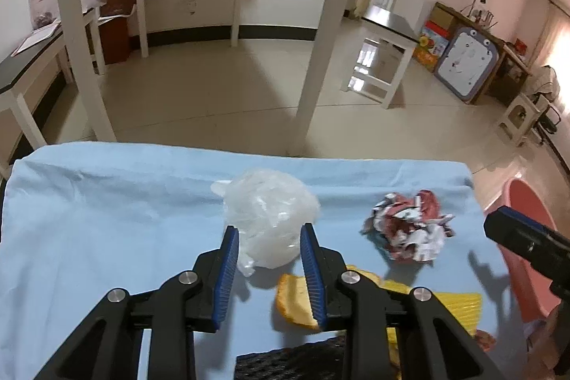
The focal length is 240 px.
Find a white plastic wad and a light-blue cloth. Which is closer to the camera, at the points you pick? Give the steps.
White plastic wad: pixel (268, 215), depth ≈ 12.7 cm
Light-blue cloth: pixel (102, 225), depth ≈ 15.0 cm
Depths: 12.7 < 15.0
Closer to the camera: white plastic wad
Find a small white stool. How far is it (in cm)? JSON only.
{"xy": [402, 70], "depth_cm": 103.9}
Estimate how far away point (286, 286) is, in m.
0.128
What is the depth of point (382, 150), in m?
1.004
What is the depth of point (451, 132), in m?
1.250
